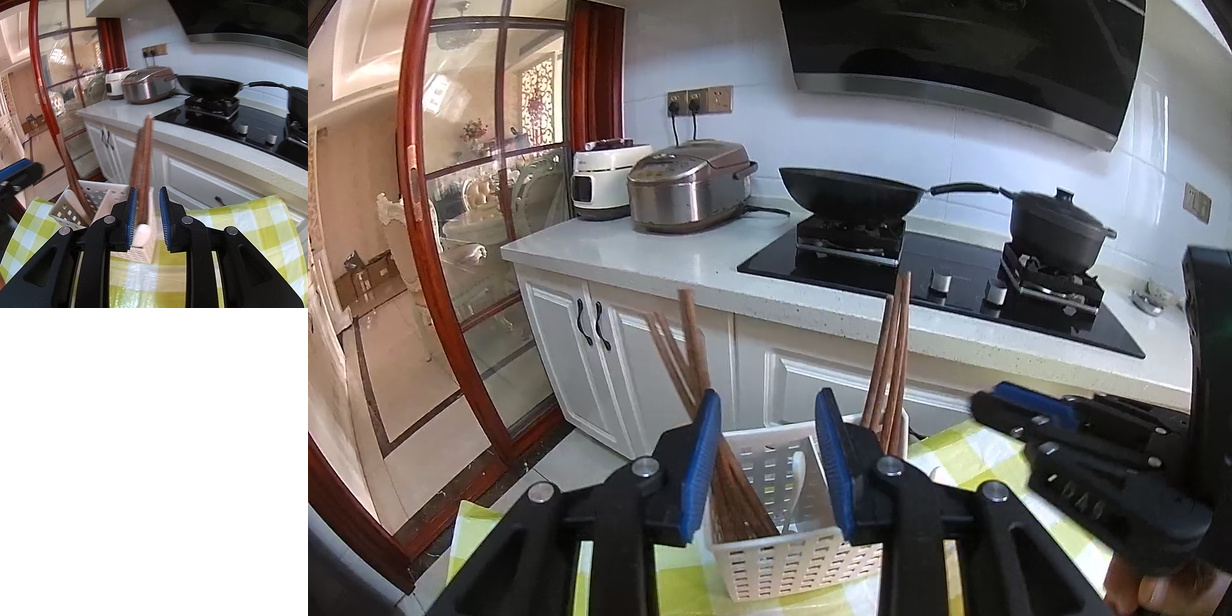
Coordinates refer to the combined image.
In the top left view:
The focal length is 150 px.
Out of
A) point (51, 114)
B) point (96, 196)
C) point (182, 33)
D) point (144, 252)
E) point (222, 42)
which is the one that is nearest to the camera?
point (144, 252)

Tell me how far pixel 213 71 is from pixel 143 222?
0.92 metres

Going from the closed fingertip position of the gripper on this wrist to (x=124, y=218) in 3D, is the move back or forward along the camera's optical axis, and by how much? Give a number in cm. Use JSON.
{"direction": "back", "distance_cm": 4.8}

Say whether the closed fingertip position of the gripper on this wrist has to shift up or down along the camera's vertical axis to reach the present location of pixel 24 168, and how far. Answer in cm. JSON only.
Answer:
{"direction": "up", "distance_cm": 2.6}

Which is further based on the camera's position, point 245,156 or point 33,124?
point 33,124

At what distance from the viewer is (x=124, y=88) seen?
81.1cm

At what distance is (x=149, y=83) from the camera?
75.0 cm

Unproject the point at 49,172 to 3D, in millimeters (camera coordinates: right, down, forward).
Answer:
(-1516, 274, 1732)

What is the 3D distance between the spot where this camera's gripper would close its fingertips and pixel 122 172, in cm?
88.7

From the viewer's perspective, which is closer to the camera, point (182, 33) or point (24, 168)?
point (24, 168)

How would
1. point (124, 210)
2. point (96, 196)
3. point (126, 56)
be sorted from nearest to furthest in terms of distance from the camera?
1. point (124, 210)
2. point (96, 196)
3. point (126, 56)

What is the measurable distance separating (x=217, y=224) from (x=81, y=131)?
1.33 meters

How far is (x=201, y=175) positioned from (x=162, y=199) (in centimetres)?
41.6

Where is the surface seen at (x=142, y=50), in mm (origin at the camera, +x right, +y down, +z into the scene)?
(-89, -876, 1019)

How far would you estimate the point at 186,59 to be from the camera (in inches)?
32.59

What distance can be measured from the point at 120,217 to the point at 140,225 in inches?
3.43

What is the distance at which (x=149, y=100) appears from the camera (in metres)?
0.80

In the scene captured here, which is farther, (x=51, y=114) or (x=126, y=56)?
(x=126, y=56)

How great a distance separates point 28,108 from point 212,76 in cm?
574.0

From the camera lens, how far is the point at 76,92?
3.572 ft

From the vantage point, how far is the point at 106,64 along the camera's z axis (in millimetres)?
1158

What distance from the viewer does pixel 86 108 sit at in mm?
1040

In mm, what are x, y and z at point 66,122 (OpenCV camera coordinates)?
(-776, -283, 1116)

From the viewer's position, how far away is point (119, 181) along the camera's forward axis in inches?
44.00

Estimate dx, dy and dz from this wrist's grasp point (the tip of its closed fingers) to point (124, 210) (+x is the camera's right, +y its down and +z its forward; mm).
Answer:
(-14, -3, -40)

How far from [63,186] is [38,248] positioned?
148.9 cm

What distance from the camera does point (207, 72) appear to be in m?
0.79
